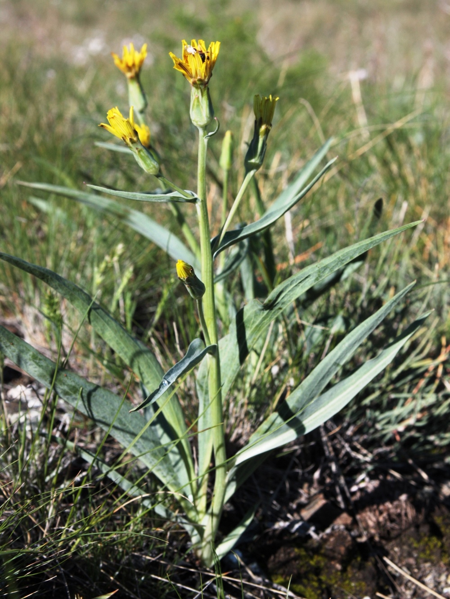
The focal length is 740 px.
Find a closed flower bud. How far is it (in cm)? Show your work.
Location: (226, 151)
Endpoints: (225, 170), (229, 130)
Size in the image = sqrt((229 - 225)^2 + (170 - 130)^2) = 40 px
Physical size ≈ 2.1 cm
Depth = focal length * physical size / size in the image = 740 * 2.1 / 40 = 38.9 cm
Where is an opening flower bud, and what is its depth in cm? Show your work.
Location: (260, 131)
Endpoints: (251, 170), (269, 96)
Size in the image = sqrt((269 - 251)^2 + (170 - 96)^2) = 76 px
Physical size ≈ 3.3 cm
Depth = focal length * physical size / size in the image = 740 * 3.3 / 76 = 32.1 cm
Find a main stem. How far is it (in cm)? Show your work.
Location: (211, 358)
Endpoints: (202, 131), (211, 562)
Size in the image = sqrt((211 - 202)^2 + (562 - 131)^2) = 431 px
Physical size ≈ 19.7 cm
Depth = focal length * physical size / size in the image = 740 * 19.7 / 431 = 33.8 cm
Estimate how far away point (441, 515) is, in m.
0.437
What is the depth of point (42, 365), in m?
0.335
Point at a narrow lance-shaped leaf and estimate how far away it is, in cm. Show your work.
Location: (276, 305)
Endpoints: (197, 377), (420, 221)
Size in the image = sqrt((420 - 197)^2 + (377 - 221)^2) = 272 px
Physical size ≈ 12.2 cm
Depth = focal length * physical size / size in the image = 740 * 12.2 / 272 = 33.2 cm
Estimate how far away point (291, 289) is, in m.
0.327
